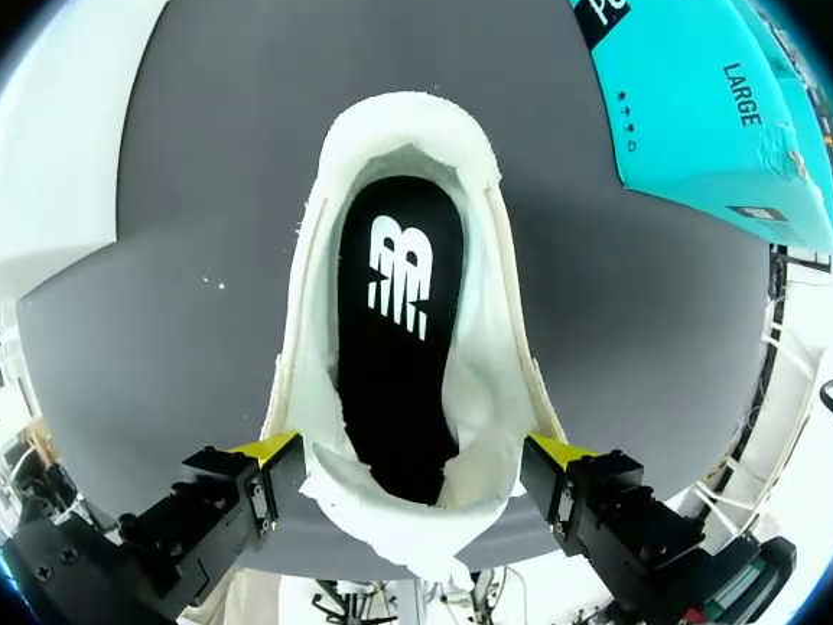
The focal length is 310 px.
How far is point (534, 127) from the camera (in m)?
0.162
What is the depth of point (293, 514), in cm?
23.2
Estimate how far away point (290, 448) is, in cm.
8.9
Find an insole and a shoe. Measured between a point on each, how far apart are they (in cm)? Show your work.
Insole: at (402, 243), depth ~ 13.6 cm
Shoe: at (407, 386), depth ~ 16.0 cm
Difference across the image ~ 6.9 cm
Depth difference = 16.0 - 13.6 = 2.4 cm
Distance = sqrt(difference across the image**2 + depth difference**2) = sqrt(6.9**2 + 2.4**2) = 7.3 cm
